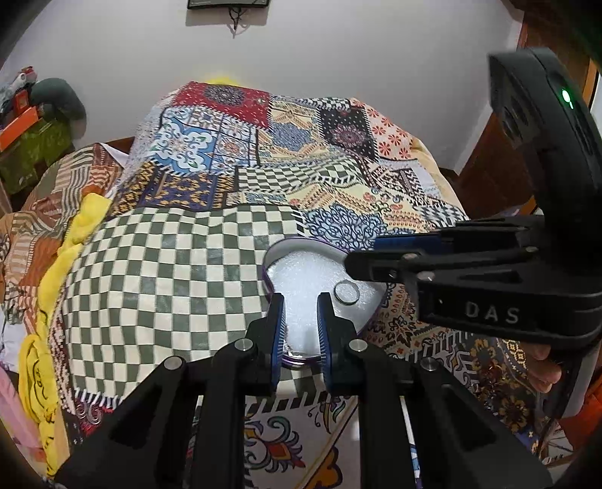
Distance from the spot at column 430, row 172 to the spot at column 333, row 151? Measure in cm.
28.9 centimetres
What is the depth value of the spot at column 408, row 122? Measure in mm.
1417 millimetres
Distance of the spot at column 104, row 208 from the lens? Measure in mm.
308 millimetres
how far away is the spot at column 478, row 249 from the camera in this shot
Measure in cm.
11.6 centimetres
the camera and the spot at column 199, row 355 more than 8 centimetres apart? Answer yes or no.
yes
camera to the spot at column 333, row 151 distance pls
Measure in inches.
17.9 inches
